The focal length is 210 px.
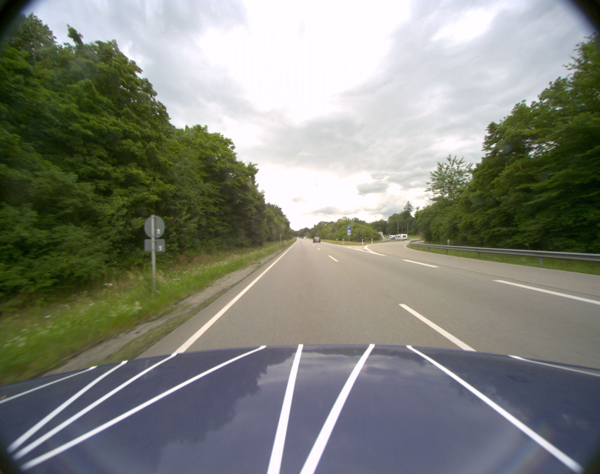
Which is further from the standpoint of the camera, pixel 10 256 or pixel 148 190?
pixel 148 190

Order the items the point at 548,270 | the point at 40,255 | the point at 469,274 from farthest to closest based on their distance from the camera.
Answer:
the point at 548,270 > the point at 469,274 > the point at 40,255

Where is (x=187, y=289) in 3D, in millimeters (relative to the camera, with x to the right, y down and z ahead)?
(-3514, 1549, 6522)

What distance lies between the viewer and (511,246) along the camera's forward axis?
580 inches

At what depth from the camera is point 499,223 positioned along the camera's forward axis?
620 inches

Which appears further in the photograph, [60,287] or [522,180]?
[522,180]

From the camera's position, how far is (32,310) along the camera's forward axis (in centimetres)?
585

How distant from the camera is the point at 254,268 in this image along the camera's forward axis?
11999mm

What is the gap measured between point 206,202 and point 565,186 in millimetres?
22590

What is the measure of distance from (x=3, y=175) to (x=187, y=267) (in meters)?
7.95

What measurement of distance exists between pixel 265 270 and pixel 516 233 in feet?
58.1

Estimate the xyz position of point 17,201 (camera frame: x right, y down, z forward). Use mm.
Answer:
(-9122, -1234, 6779)

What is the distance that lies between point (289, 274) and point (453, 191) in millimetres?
27913

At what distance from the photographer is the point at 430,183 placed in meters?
30.0

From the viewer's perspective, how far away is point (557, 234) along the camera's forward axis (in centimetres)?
1315

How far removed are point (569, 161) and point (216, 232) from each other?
24540 millimetres

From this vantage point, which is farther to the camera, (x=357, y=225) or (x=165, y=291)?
(x=357, y=225)

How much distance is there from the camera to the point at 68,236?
676 centimetres

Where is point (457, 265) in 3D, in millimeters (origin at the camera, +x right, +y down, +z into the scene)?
(8183, 1352, 11034)

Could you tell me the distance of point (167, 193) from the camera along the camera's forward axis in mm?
10701

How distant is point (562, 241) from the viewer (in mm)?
11892

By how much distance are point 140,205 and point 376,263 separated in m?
12.4

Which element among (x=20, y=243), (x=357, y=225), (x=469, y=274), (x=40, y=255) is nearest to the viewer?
(x=20, y=243)
